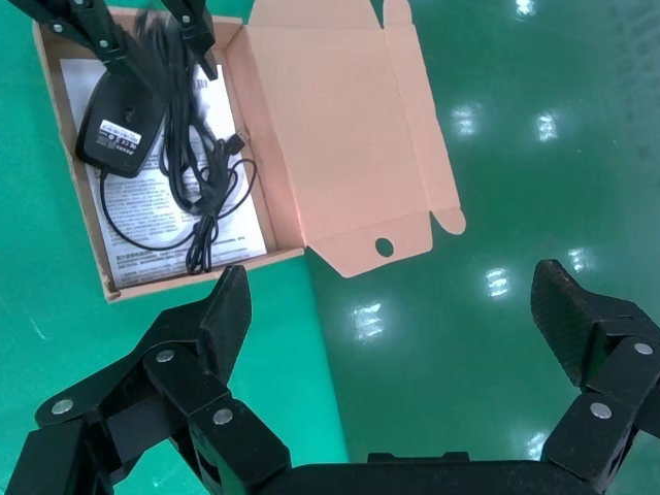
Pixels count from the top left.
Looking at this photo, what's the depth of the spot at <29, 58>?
15.8 inches
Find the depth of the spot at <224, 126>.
19.1 inches
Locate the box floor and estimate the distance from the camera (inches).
<140, 217>, 16.9 inches
